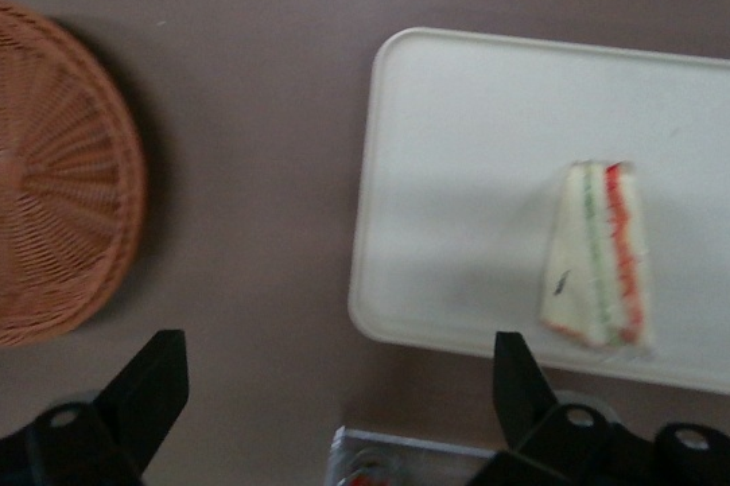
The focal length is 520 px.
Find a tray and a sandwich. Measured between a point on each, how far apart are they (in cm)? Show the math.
Tray: pixel (488, 190), depth ≈ 42.8 cm
Sandwich: pixel (598, 256), depth ≈ 42.0 cm
Offset across the image ≈ 10.2 cm
Depth offset = 42.8 - 42.0 = 0.8 cm
Straight-line distance = √(offset across the image² + depth offset²) = √(10.2² + 0.8²) = 10.2 cm
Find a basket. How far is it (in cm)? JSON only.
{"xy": [30, 187], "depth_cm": 45.8}
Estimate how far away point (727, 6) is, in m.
0.388
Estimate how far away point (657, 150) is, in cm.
40.8
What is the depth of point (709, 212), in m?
0.412
